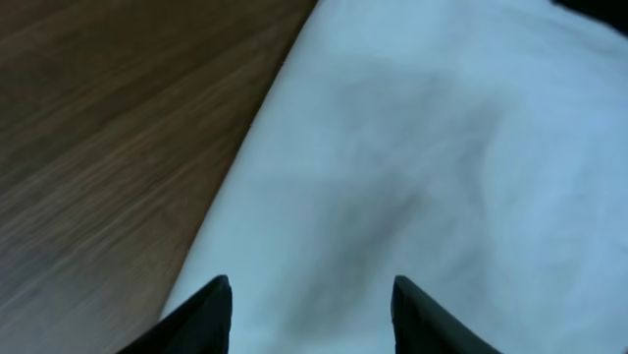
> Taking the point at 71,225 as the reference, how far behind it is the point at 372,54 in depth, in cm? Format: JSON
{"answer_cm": 4.3}
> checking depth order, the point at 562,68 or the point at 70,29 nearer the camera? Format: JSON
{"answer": "point at 70,29"}
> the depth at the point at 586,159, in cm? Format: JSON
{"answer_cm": 23.5}
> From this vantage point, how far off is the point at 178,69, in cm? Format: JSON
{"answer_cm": 18.0}
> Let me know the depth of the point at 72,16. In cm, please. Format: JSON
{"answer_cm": 16.9}
